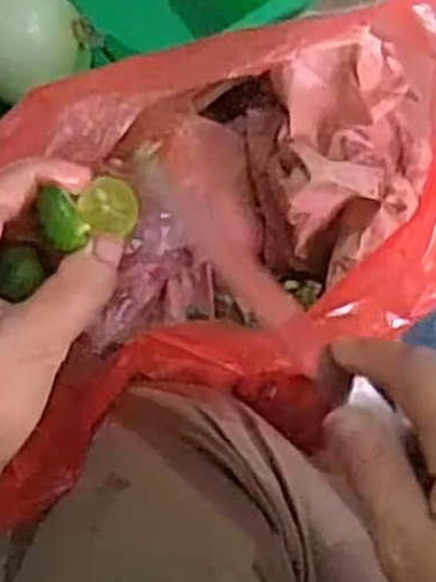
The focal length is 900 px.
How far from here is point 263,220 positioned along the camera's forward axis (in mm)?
506

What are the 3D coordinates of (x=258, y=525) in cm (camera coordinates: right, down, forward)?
(1.9, 11.0, 41.7)

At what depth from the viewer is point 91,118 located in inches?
14.69

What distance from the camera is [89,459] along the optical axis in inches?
16.99

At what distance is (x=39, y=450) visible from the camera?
429 mm

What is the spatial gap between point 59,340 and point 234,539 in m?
0.143

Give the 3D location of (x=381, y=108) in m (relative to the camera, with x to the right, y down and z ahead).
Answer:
(0.087, -0.096, 0.476)

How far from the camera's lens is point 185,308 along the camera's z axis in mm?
517

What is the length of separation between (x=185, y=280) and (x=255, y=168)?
7.4 cm

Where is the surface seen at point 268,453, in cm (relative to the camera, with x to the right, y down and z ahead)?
(2.6, 8.3, 45.1)

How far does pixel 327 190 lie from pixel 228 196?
0.071m

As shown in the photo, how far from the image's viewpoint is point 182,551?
411 mm

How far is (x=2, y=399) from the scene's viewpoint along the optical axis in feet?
1.068

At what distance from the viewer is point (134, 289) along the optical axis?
0.443 metres

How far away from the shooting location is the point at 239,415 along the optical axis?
1.507 feet
